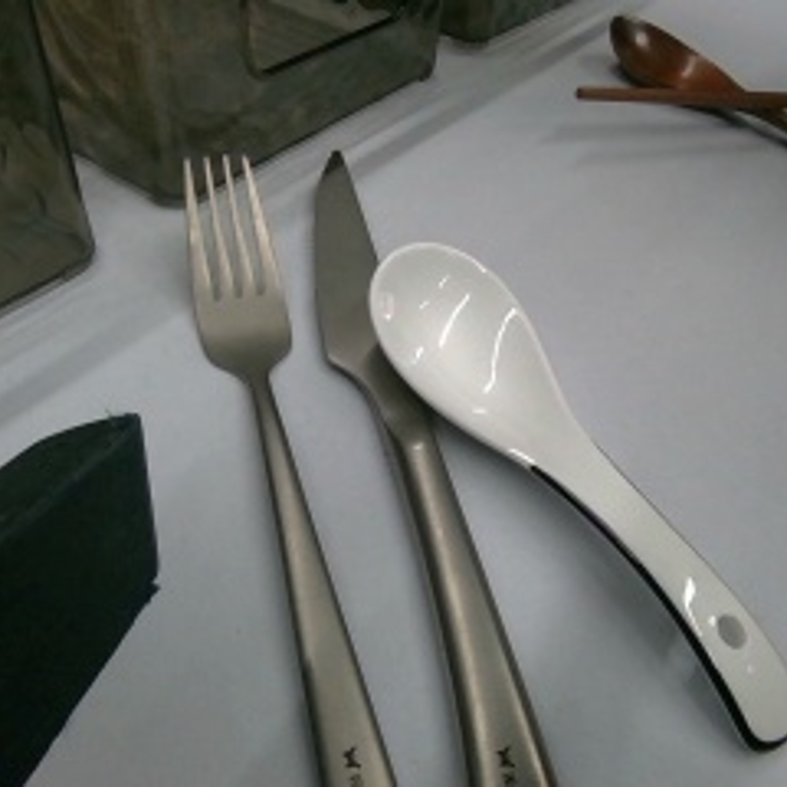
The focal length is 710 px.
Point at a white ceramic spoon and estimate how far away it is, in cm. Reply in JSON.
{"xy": [454, 329], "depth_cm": 17.7}
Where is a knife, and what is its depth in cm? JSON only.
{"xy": [503, 746], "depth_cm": 12.4}
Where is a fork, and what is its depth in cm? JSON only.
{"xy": [237, 290], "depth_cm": 20.0}
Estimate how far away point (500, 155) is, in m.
0.270
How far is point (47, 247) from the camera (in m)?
0.186
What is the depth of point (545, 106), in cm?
30.3
